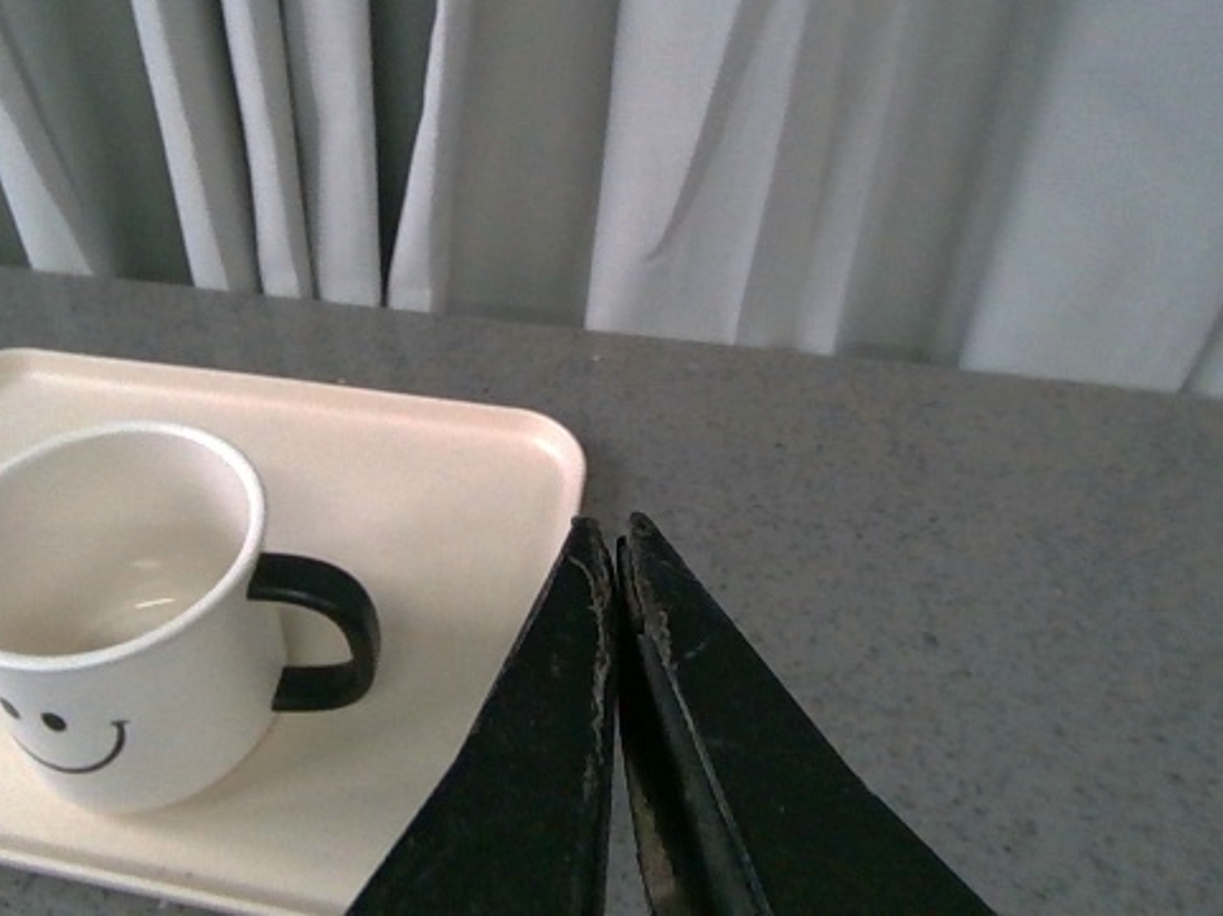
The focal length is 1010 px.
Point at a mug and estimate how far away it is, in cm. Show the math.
Position in the image: (105, 579)
Edges: (43, 443), (245, 754)
Size in the image = sqrt((245 - 43)**2 + (754 - 443)**2) = 371 px
Real size ~ 11.9 cm
Depth = focal length * real size / size in the image = 1010 * 11.9 / 371 = 32.4 cm
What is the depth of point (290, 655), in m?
0.37
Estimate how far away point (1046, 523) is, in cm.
42.3
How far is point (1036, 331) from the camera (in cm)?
48.7
